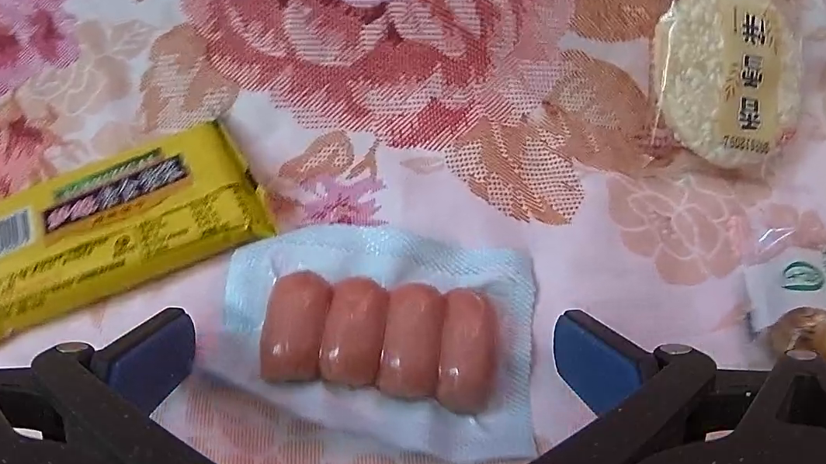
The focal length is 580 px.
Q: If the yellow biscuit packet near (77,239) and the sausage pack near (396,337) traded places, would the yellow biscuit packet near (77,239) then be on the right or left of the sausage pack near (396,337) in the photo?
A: Right
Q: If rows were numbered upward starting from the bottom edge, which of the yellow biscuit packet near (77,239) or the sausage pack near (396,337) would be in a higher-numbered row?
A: The yellow biscuit packet
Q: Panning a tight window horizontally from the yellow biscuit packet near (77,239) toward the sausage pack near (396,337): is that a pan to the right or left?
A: Right
